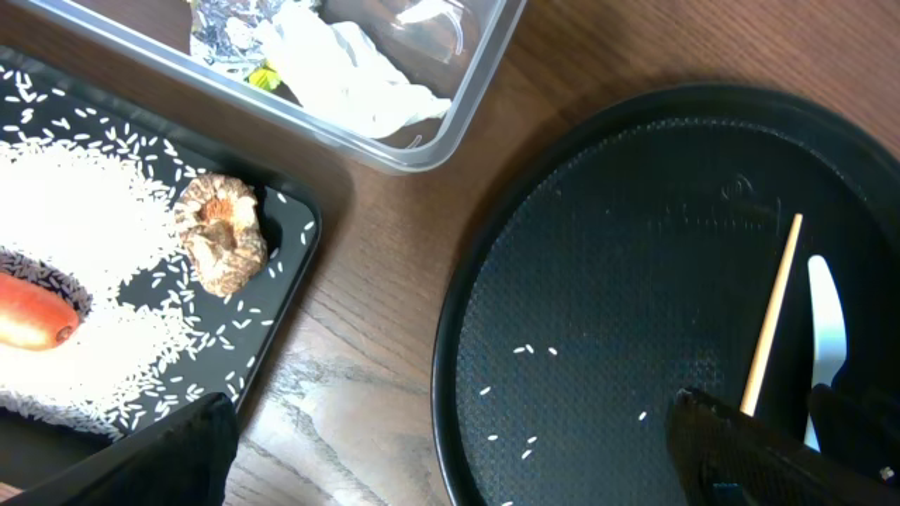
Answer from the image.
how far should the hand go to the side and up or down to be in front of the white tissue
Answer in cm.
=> Left by 5.3 cm and up by 4.2 cm
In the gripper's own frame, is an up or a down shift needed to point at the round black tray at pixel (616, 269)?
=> Down
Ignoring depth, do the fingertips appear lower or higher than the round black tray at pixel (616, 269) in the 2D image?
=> Lower
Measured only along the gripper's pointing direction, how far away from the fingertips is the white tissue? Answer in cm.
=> 18.8 cm
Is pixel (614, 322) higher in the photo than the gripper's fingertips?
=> Yes
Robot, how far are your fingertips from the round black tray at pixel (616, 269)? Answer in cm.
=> 21.7 cm
